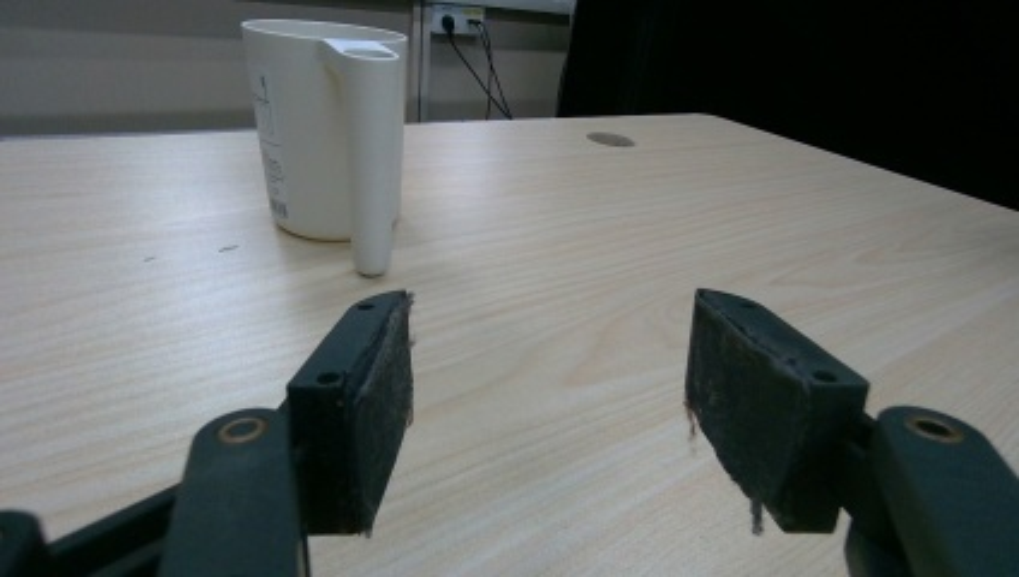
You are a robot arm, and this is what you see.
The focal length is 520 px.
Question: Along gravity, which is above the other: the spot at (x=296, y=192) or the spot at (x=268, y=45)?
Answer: spot at (x=268, y=45)

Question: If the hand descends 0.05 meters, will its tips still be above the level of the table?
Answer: Yes

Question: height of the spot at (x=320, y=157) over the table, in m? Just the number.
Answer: 0.047

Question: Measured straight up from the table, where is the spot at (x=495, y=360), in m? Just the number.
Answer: 0.000

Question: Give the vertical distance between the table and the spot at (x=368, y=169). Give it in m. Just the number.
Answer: 0.055

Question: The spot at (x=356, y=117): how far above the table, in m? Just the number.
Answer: 0.076

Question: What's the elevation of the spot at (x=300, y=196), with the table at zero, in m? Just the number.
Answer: 0.025

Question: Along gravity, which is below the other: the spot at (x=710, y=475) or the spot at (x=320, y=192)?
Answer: spot at (x=710, y=475)

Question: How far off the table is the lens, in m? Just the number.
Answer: 0.130

